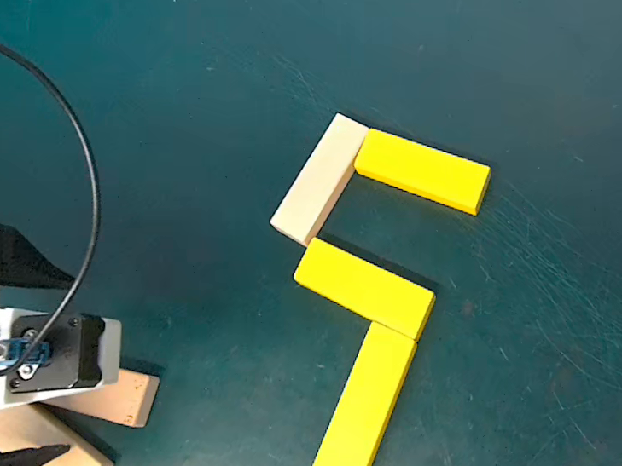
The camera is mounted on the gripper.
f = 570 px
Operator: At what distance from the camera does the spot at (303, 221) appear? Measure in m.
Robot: Depth: 0.400 m.
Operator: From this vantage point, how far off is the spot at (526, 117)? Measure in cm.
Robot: 39.4 cm from the camera.
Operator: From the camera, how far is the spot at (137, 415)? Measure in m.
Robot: 0.390 m from the camera.
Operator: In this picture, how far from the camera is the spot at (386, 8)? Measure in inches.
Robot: 18.1 in, roughly.
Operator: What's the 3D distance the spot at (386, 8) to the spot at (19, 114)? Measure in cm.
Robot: ~32.7 cm
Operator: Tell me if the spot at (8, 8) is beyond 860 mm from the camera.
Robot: No.
